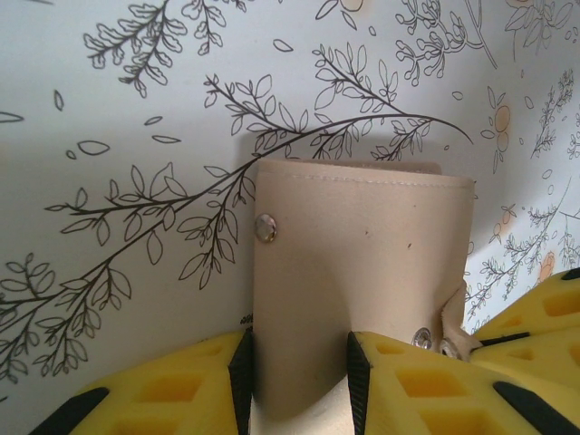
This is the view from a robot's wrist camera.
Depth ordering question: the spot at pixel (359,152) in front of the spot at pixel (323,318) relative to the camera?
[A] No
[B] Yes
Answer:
[A] No
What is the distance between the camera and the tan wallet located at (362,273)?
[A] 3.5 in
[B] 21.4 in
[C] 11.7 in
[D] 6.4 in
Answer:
[A] 3.5 in
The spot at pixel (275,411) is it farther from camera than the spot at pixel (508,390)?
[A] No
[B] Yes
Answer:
[B] Yes
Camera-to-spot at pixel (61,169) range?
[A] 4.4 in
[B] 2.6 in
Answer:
[B] 2.6 in
